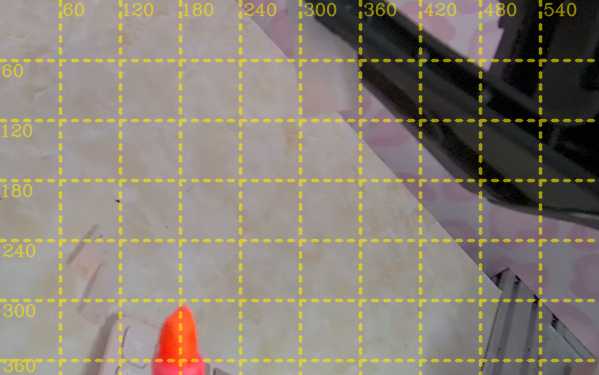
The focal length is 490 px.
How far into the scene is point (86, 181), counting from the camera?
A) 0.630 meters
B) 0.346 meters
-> B) 0.346 meters
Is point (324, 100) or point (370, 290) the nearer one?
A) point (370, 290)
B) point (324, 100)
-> B) point (324, 100)
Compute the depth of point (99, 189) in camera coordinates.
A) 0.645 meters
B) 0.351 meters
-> B) 0.351 meters
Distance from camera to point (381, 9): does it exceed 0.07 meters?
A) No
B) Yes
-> B) Yes
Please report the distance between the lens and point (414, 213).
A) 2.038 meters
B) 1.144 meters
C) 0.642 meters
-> C) 0.642 meters
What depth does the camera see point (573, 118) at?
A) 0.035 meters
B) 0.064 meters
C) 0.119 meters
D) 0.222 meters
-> C) 0.119 meters
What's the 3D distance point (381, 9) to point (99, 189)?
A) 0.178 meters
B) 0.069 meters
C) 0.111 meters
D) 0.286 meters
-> D) 0.286 meters
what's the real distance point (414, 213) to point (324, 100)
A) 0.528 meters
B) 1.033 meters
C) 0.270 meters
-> A) 0.528 meters
